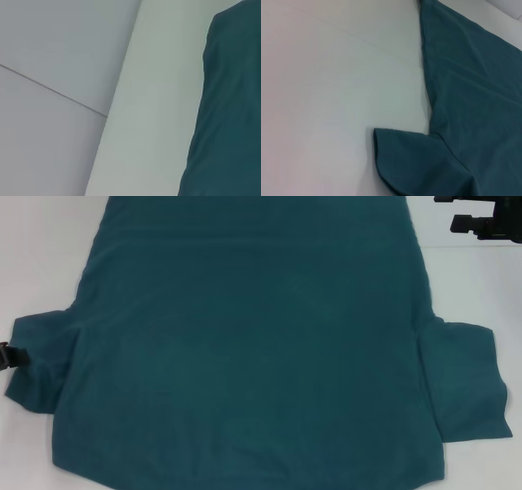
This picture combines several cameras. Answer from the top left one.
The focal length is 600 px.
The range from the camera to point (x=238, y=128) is 67 cm.
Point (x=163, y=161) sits 81 cm from the camera.
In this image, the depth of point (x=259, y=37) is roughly 72 cm.
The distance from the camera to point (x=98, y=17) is 112 cm.
